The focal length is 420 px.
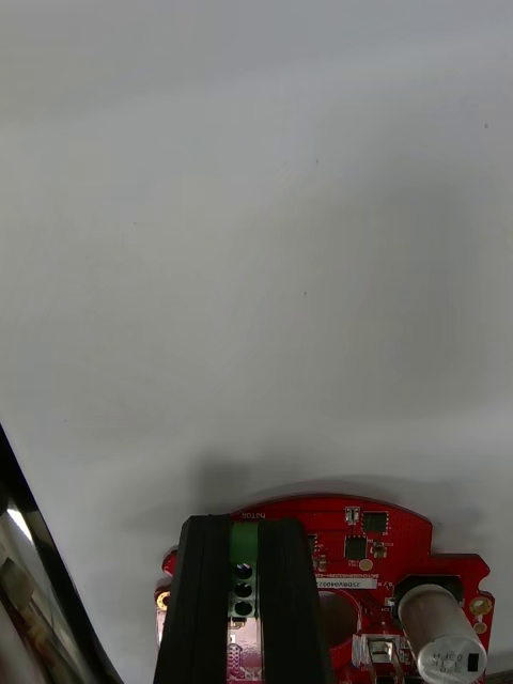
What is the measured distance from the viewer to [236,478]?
0.10 meters

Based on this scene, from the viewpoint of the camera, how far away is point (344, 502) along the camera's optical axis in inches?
4.19

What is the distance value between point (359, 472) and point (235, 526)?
0.03 m

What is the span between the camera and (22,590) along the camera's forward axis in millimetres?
103

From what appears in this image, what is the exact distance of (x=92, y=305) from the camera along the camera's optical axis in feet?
0.29

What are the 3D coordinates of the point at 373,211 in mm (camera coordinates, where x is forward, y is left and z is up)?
(87, -26, 25)

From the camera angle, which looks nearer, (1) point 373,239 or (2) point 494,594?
(1) point 373,239

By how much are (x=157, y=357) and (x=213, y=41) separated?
2.45 inches

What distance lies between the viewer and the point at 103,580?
0.11 metres

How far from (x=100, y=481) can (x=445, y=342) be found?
0.288ft

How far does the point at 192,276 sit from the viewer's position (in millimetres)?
88

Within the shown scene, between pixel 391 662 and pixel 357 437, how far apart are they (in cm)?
6.8

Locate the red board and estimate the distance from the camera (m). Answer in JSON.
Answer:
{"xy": [368, 549], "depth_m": 0.110}

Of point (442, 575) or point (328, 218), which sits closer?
point (328, 218)

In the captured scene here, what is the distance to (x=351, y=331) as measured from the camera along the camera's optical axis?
9.5 cm

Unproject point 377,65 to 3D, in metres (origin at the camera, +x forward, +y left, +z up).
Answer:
(0.079, -0.025, 0.050)

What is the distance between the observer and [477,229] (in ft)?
0.29

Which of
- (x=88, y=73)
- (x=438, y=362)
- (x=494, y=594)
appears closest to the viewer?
(x=88, y=73)
